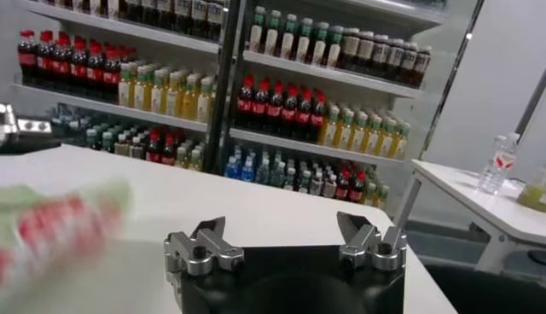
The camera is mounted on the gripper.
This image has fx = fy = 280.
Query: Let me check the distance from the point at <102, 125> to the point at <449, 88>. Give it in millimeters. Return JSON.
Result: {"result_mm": 1678}
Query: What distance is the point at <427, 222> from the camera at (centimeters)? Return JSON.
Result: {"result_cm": 224.1}
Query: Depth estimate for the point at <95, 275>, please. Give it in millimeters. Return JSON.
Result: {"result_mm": 332}
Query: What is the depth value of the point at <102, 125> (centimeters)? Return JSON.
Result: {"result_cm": 145.5}
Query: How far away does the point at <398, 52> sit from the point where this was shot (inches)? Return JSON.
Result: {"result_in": 51.1}
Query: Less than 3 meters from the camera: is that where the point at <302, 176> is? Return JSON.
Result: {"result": true}
